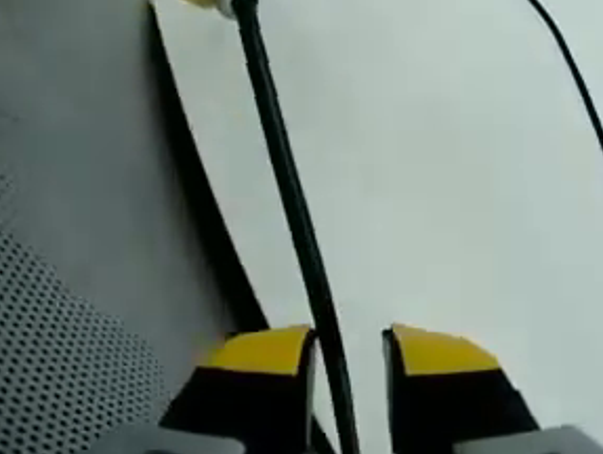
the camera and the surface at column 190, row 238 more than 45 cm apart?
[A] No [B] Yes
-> A
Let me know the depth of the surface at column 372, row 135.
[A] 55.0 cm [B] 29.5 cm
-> B
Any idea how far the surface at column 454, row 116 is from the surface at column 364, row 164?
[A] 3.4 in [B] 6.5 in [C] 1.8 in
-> A
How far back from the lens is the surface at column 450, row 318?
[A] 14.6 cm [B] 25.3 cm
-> B
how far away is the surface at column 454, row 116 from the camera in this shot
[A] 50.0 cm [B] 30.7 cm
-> B
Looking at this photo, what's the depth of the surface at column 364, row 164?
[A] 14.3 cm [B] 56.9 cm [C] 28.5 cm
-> C
